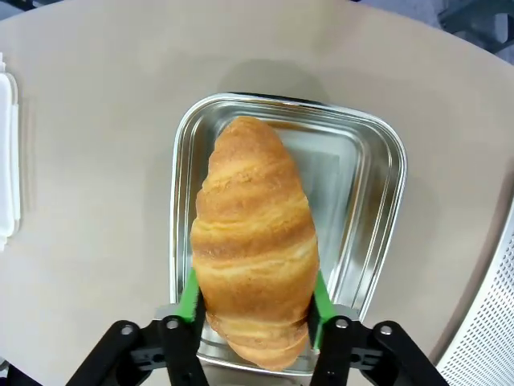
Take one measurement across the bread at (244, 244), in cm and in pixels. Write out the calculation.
Physical size: about 5.0 cm
Edges: (192, 249), (316, 238)
Size in pixels = sqrt((316 - 192)^2 + (249 - 238)^2) = 124 px
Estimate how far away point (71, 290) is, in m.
0.27
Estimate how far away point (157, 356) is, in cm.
9.0
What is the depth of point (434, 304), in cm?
22.5
